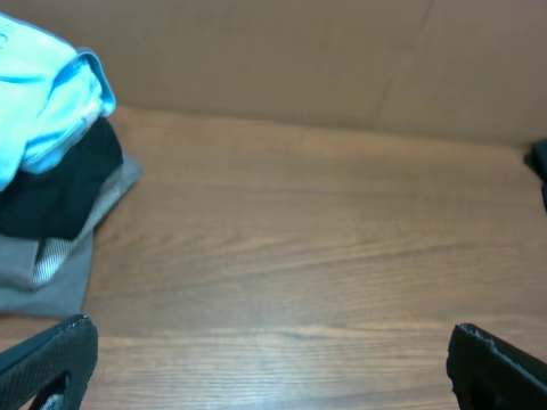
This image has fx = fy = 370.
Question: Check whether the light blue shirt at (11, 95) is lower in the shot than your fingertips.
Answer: No

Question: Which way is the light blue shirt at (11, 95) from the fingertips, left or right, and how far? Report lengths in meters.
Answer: Left 0.241 meters

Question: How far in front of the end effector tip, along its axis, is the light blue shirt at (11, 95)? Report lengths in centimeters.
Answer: Approx. 27.4 centimeters

